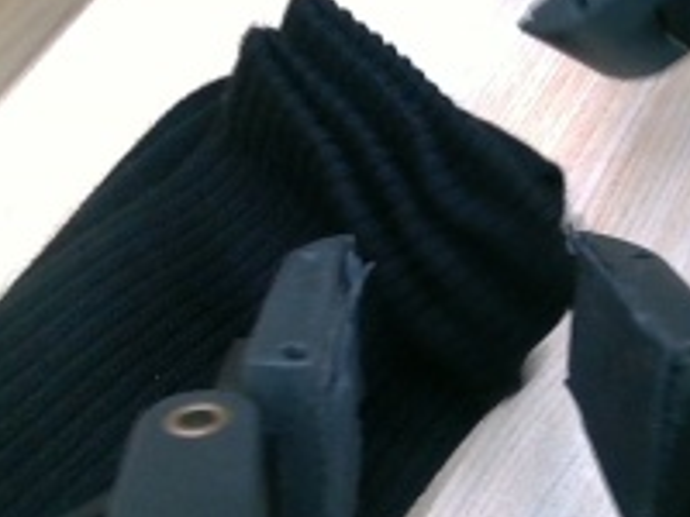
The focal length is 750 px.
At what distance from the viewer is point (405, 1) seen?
0.18 meters

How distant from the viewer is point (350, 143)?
124 millimetres

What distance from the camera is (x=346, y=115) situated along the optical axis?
12.5 cm

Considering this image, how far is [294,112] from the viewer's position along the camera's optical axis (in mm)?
124

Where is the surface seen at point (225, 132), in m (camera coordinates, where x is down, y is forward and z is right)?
(-0.023, 0.136, -0.021)

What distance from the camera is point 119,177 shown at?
0.456 feet

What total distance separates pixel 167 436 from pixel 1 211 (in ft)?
0.36

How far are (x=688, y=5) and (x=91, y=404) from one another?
99 millimetres

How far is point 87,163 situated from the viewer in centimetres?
16.3

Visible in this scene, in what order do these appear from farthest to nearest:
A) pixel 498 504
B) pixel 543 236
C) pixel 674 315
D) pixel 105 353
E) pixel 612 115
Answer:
pixel 612 115 > pixel 498 504 > pixel 543 236 > pixel 105 353 > pixel 674 315

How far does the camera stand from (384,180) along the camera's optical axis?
0.13 metres

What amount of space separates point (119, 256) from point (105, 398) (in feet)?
0.07

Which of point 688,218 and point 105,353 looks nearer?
point 105,353

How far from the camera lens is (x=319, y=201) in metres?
0.13

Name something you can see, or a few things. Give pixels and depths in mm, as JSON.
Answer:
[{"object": "black sock", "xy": [225, 291], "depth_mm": 117}]

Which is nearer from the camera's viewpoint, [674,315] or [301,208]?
[674,315]

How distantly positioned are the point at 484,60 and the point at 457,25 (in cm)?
1.1

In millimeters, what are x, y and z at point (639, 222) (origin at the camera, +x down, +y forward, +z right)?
(-8, 165, 67)
